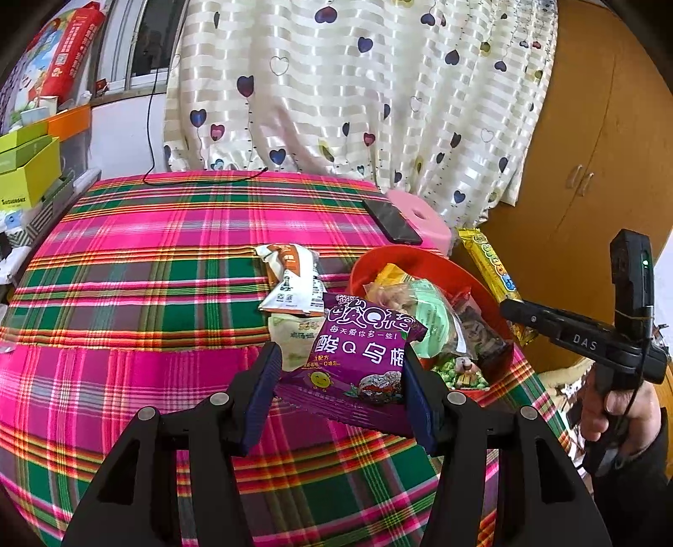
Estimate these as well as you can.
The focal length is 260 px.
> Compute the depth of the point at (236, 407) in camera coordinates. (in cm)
7.2 centimetres.
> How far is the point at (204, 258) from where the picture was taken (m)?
0.309 metres.
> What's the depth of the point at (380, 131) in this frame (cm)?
70.8 centimetres.
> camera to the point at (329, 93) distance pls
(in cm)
55.6 centimetres.
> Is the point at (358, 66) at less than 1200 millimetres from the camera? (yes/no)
Yes.
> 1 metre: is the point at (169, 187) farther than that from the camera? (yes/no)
No.
